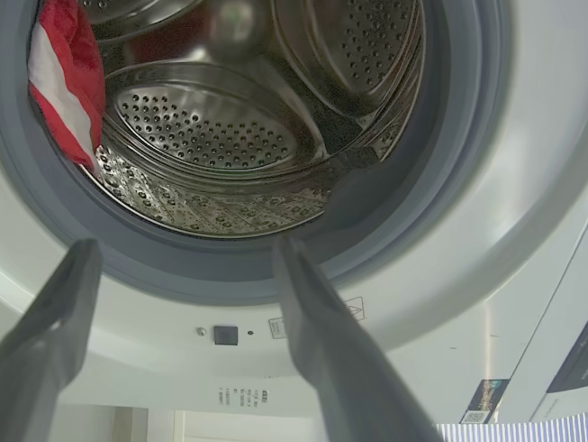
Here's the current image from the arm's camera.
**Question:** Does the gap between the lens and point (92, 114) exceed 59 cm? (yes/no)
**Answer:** no

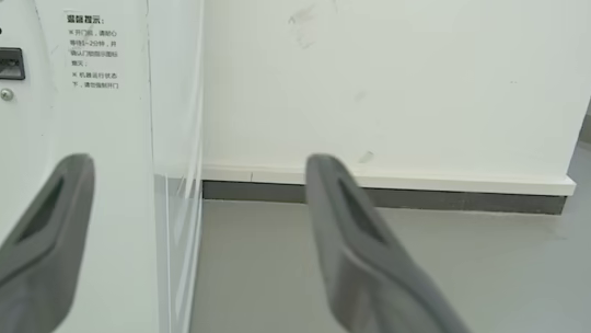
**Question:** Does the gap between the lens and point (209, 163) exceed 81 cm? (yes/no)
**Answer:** yes

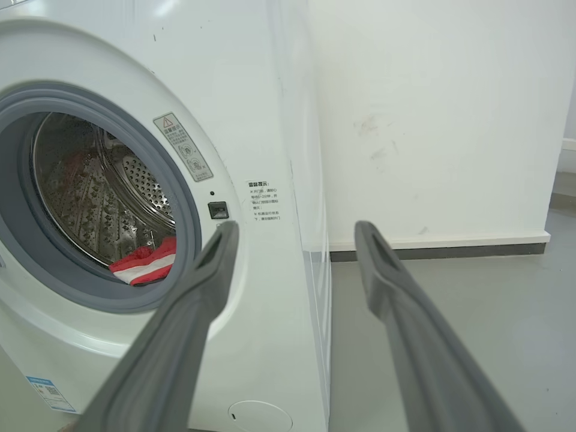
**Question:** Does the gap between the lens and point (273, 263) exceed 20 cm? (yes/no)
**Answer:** yes

